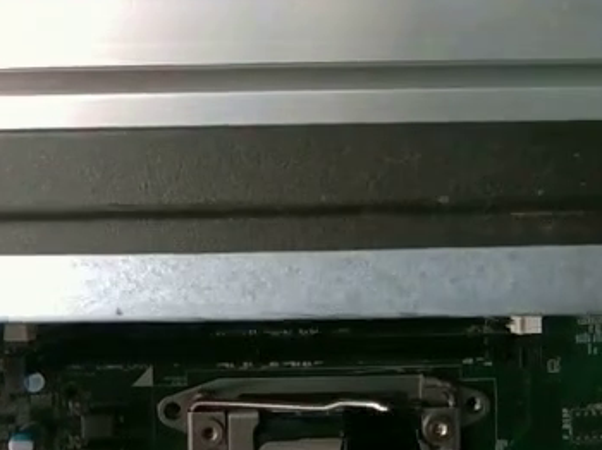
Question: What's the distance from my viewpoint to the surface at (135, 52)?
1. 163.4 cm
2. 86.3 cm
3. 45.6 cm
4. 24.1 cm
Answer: 4. 24.1 cm

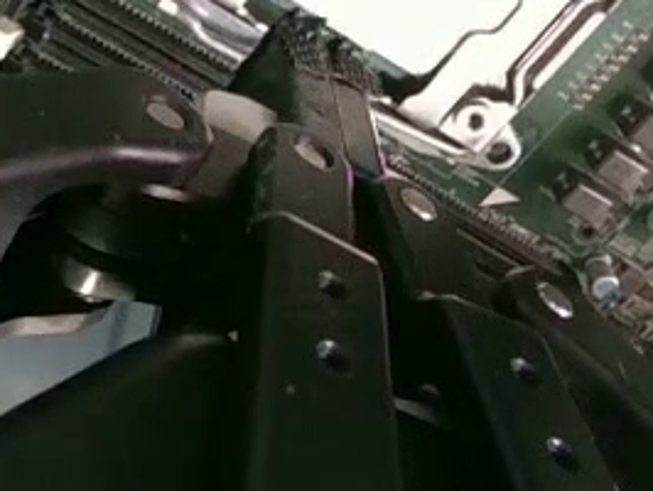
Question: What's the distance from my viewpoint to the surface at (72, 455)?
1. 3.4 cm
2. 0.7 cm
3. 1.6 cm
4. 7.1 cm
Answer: 4. 7.1 cm

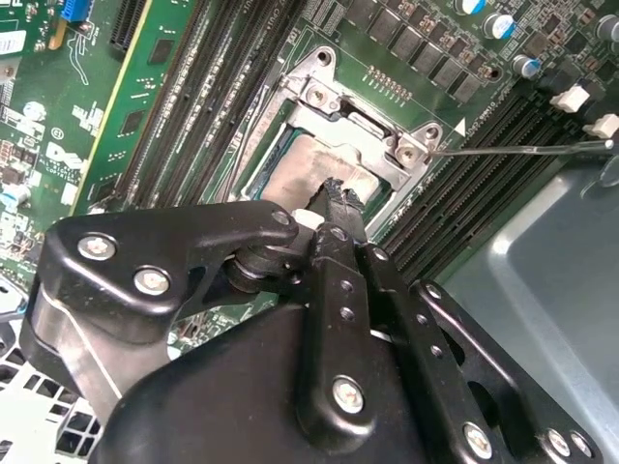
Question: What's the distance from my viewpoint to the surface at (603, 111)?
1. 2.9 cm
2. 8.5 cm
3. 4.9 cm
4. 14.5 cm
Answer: 4. 14.5 cm

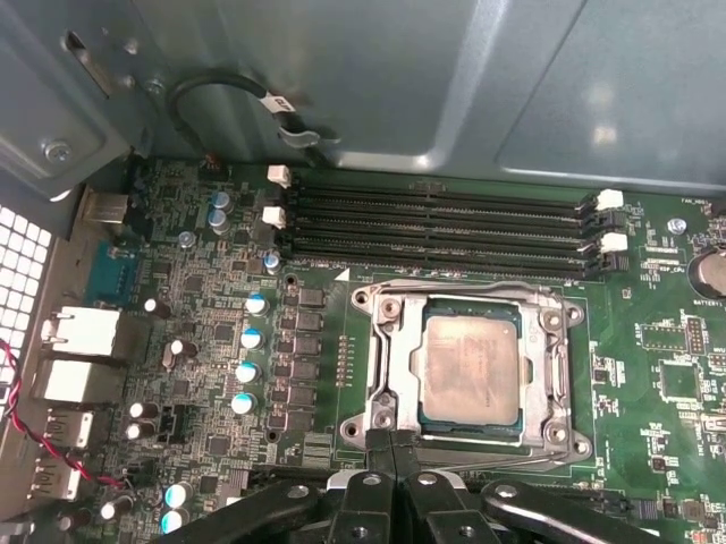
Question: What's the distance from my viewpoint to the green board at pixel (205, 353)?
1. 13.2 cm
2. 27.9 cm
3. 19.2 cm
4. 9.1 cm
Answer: 3. 19.2 cm

